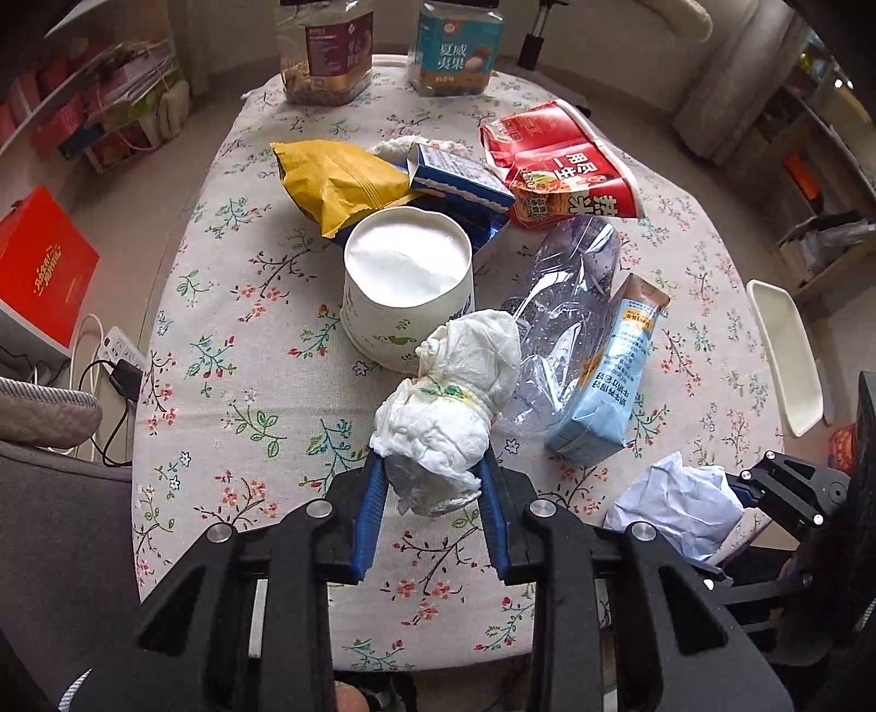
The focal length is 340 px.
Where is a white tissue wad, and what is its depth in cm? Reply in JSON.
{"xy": [430, 436], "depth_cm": 9.7}
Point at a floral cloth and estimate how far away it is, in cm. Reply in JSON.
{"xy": [260, 401], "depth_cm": 18.3}
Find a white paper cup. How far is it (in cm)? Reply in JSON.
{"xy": [387, 332], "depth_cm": 14.9}
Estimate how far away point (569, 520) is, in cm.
7.0
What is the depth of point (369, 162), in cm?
19.4
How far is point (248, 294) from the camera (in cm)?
20.7
